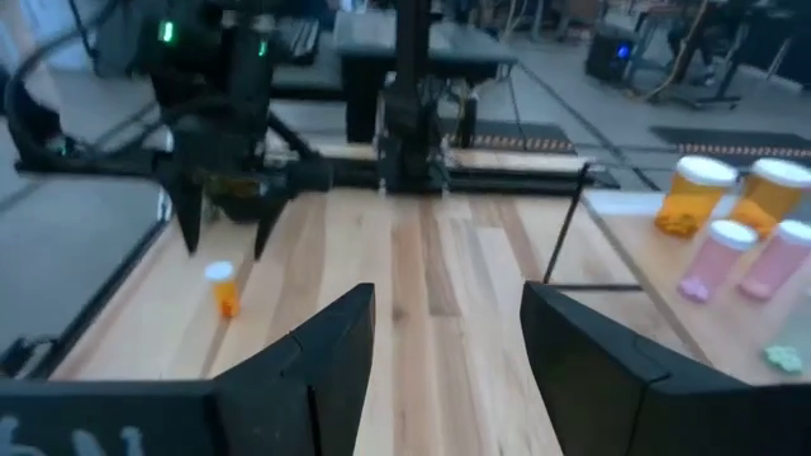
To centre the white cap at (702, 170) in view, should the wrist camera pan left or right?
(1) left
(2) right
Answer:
(2)
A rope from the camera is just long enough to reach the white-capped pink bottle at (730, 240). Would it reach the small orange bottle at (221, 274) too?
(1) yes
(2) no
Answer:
(2)
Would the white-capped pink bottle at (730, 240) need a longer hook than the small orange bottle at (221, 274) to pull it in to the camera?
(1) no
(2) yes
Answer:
(1)
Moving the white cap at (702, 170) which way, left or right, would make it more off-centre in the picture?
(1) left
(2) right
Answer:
(2)
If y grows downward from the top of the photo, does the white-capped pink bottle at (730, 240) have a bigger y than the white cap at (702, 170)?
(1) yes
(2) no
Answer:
(1)
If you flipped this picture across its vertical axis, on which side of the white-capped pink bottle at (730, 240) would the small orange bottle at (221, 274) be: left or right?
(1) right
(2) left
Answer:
(1)
